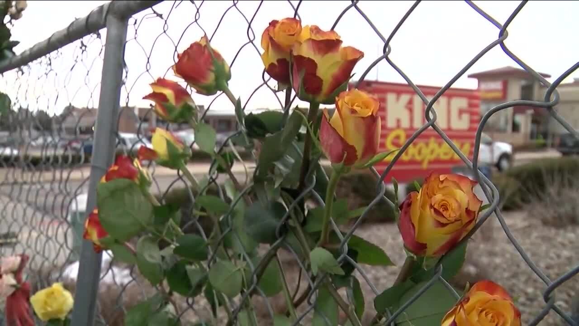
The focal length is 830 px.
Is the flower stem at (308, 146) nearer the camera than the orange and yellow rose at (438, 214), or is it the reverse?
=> orange and yellow rose
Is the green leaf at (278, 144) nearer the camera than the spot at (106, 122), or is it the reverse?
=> green leaf at (278, 144)
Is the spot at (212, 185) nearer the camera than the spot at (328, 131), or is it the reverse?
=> spot at (328, 131)
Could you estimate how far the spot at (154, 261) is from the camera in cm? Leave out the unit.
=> 84.2
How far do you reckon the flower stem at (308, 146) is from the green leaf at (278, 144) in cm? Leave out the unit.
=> 2.9
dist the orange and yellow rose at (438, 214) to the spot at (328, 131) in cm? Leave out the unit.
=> 10.5
